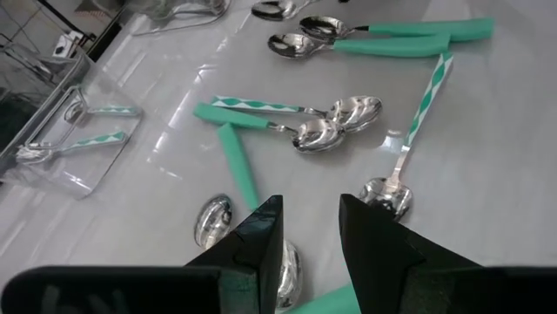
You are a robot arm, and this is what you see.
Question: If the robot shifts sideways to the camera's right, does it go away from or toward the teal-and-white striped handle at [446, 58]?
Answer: toward

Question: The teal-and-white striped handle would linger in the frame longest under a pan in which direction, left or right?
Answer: right

